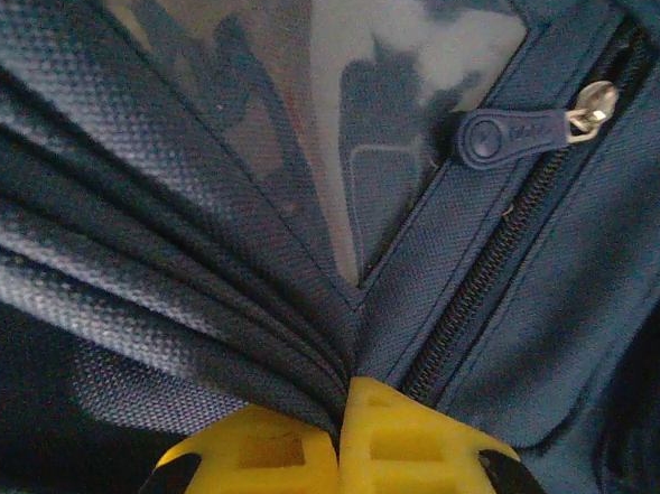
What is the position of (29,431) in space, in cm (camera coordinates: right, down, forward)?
(-5.7, 3.5, 8.2)

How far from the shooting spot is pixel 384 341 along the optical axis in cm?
11.0

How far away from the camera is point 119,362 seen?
0.087 meters

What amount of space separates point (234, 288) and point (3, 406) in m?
0.050

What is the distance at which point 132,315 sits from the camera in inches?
2.44

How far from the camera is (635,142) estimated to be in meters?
0.128

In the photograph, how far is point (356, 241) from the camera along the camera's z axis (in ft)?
0.349

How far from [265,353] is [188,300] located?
0.016 metres

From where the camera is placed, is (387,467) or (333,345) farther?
(333,345)

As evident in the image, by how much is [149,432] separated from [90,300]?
43 millimetres

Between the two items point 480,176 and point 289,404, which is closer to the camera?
point 289,404

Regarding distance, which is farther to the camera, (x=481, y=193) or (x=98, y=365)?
(x=481, y=193)

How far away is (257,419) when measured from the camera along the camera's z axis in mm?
75

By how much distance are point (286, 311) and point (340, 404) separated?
20 millimetres

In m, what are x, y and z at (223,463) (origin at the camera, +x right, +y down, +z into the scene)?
(-0.015, 0.031, 0.062)

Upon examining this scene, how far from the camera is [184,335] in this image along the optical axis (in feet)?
0.213

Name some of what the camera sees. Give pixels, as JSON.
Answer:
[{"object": "zip", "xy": [496, 277]}]

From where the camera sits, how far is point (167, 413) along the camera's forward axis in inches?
3.52
